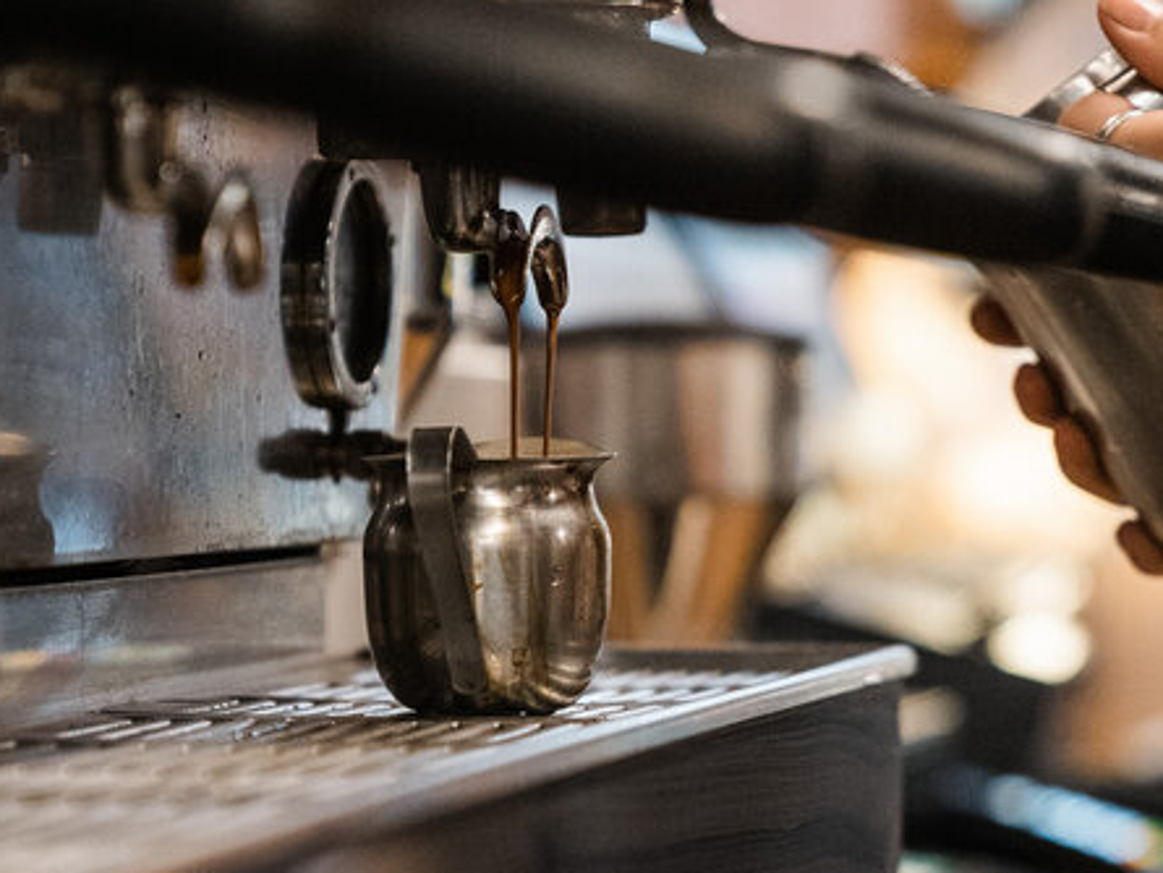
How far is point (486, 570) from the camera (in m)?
0.932
